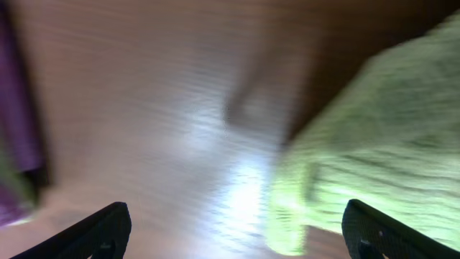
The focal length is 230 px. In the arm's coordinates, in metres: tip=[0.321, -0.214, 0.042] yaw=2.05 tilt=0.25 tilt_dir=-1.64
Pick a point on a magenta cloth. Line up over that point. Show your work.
Magenta cloth: pixel (18, 126)
Going straight down, the gripper lands at: (248, 158)
Error right in the image ~ -0.174 m
Error up in the image ~ 0.007 m
Image right, in the arm's axes = (cos(yaw), sin(yaw)) = (cos(2.05), sin(2.05)) = (-0.461, 0.887)
Image up, in the arm's axes = (-sin(yaw), cos(yaw)) = (-0.887, -0.461)
Move = error right * image right + error up * image up = -0.174 * (-0.461, 0.887) + 0.007 * (-0.887, -0.461) = (0.074, -0.158) m
Goal = tip + move = (0.321, -0.214) + (0.074, -0.158) = (0.395, -0.372) m
Distance to move = sqrt(0.074**2 + (-0.158)**2) = 0.174 m
Lined up before the move (within 0.02 m)? 0.174 >= 0.02, so no
